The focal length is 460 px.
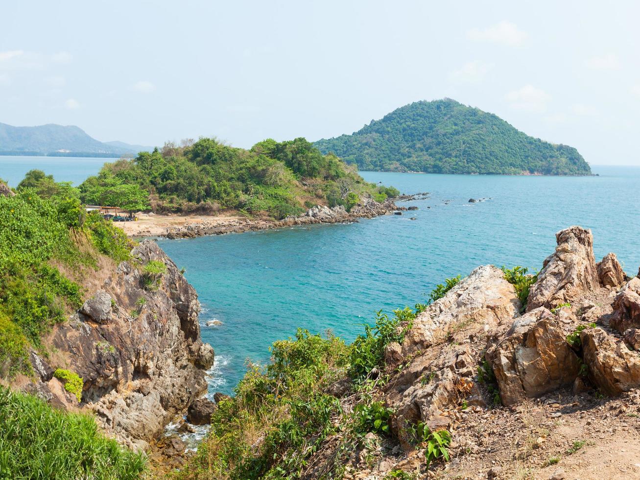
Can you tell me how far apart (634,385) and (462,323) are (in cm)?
423

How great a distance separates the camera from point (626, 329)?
8488 mm

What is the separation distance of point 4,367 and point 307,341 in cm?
1010

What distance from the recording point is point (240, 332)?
3123 centimetres

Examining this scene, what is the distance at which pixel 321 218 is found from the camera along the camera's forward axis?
7582 cm

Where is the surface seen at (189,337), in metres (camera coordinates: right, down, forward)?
(-7.43, 5.55, 26.55)

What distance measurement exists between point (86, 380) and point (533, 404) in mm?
16541

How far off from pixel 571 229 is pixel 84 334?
18.2m

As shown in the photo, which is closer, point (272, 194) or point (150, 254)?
point (150, 254)

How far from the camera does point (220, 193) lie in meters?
77.4

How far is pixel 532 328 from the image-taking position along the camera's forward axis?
8.47 meters

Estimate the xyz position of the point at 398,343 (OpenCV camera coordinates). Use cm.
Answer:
(192, 252, 1126)

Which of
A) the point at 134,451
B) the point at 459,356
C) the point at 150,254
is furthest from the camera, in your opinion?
the point at 150,254

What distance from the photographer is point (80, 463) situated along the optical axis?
11.4m

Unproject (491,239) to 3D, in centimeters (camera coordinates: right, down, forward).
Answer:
(2267, -2, 6055)

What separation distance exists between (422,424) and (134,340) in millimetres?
16334

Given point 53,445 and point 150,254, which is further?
point 150,254

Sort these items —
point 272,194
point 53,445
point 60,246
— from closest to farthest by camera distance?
point 53,445
point 60,246
point 272,194

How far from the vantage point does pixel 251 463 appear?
1037 centimetres

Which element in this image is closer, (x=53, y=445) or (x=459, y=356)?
(x=459, y=356)

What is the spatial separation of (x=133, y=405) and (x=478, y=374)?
1622 cm

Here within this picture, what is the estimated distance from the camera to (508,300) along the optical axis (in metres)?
12.1

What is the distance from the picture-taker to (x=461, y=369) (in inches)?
358
